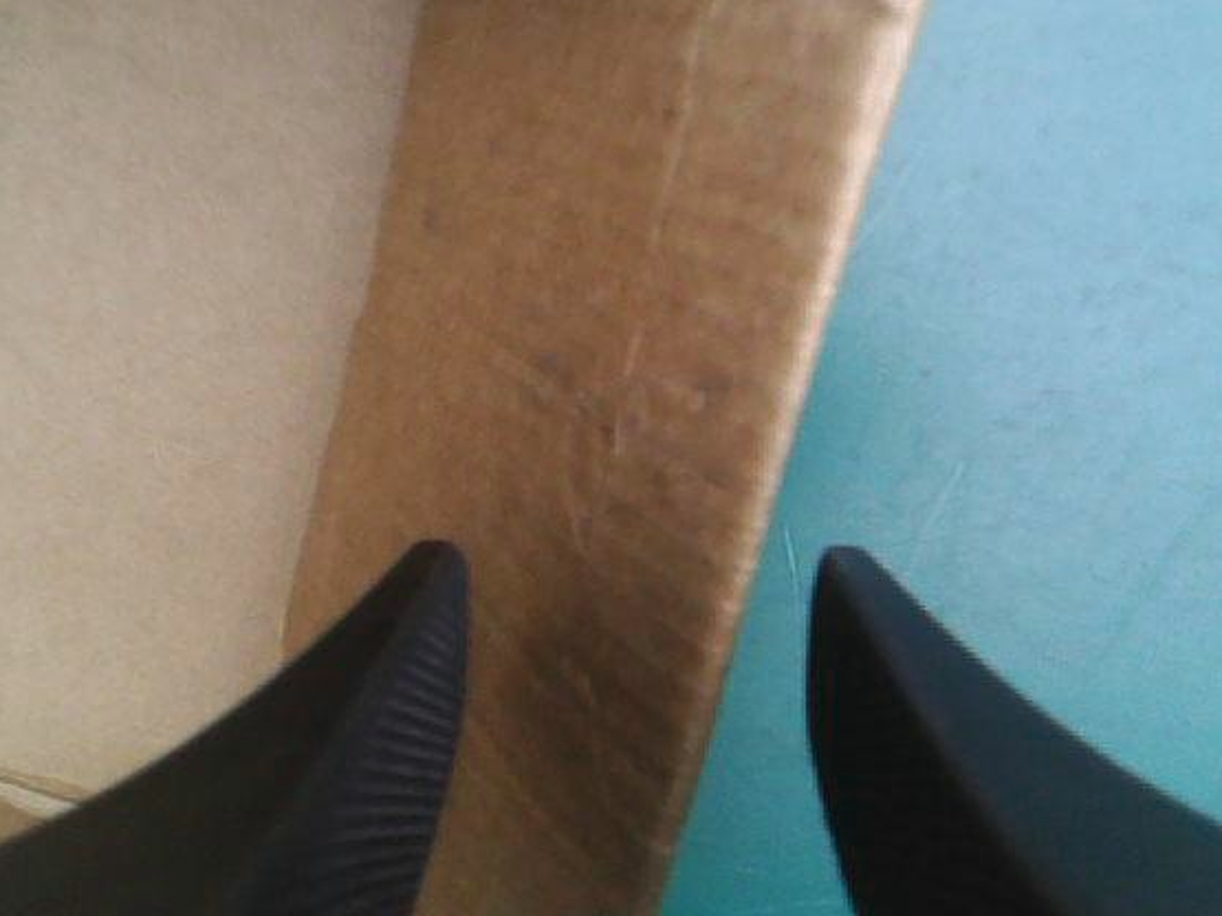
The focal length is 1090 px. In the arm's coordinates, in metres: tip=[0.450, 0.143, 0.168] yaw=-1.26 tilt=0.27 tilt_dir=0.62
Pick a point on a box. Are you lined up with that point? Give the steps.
Box: pixel (210, 397)
Going straight down, the gripper lands at: (636, 622)
Error right in the picture: about -0.090 m
Error up in the picture: about 0.009 m
Picture right, in the arm's axes = (cos(yaw), sin(yaw)) = (cos(-1.26), sin(-1.26)) = (0.306, -0.952)
Picture up, in the arm's axes = (-sin(yaw), cos(yaw)) = (0.952, 0.306)
Move = error right * picture right + error up * picture up = -0.090 * (0.306, -0.952) + 0.009 * (0.952, 0.306) = (-0.019, 0.088) m
New position = tip + move = (0.450, 0.143) + (-0.019, 0.088) = (0.431, 0.231) m
Length of the move = sqrt((-0.019)^2 + 0.088^2) = 0.090 m
Lined up (within 0.02 m)? 0.090 >= 0.02, so no
